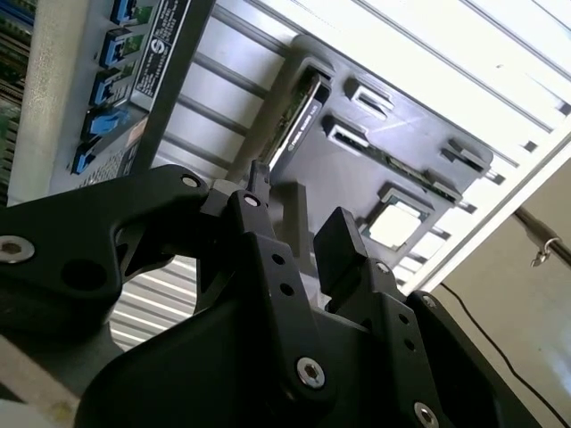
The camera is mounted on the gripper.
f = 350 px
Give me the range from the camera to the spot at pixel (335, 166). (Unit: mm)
The depth is 340 millimeters.
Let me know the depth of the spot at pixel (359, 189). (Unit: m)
The spot at pixel (359, 189) sits about 0.352 meters away.
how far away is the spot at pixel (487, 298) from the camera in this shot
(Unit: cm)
Depth: 163.8 centimeters.
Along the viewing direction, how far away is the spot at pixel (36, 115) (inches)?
The spot at pixel (36, 115) sits about 5.9 inches away.
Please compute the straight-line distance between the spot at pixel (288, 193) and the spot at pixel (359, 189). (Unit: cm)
~7.0 centimeters
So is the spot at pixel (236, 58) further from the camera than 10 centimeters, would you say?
Yes.
